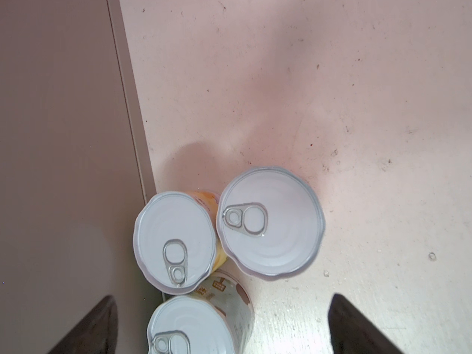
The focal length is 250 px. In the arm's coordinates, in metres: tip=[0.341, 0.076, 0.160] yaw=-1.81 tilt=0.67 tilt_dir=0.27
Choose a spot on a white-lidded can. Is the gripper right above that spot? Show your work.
White-lidded can: at (269, 220)
Spot straight below the gripper: (261, 255)
Error right in the image: about 0.007 m
Error up in the image: about 0.023 m
Image right, in the arm's axes = (cos(yaw), sin(yaw)) = (cos(-1.81), sin(-1.81)) = (-0.237, -0.972)
Image up, in the arm's axes = (-sin(yaw), cos(yaw)) = (0.972, -0.237)
Move = error right * image right + error up * image up = 0.007 * (-0.237, -0.972) + 0.023 * (0.972, -0.237) = (0.021, -0.012) m
Goal = tip + move = (0.341, 0.076) + (0.021, -0.012) = (0.362, 0.064) m
Length of the move = sqrt(0.021^2 + (-0.012)^2) = 0.024 m
Lined up (within 0.02 m)? 0.024 >= 0.02, so no
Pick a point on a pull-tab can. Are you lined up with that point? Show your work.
Pull-tab can: at (179, 253)
Spot straight below the gripper: (261, 255)
Error right in the image: about -0.064 m
Error up in the image: about -0.003 m
Image right, in the arm's axes = (cos(yaw), sin(yaw)) = (cos(-1.81), sin(-1.81)) = (-0.237, -0.972)
Image up, in the arm's axes = (-sin(yaw), cos(yaw)) = (0.972, -0.237)
Move = error right * image right + error up * image up = -0.064 * (-0.237, -0.972) + (-0.003) * (0.972, -0.237) = (0.012, 0.063) m
Goal = tip + move = (0.341, 0.076) + (0.012, 0.063) = (0.353, 0.139) m
Length of the move = sqrt(0.012^2 + 0.063^2) = 0.064 m
Lined up (within 0.02 m)? 0.064 >= 0.02, so no
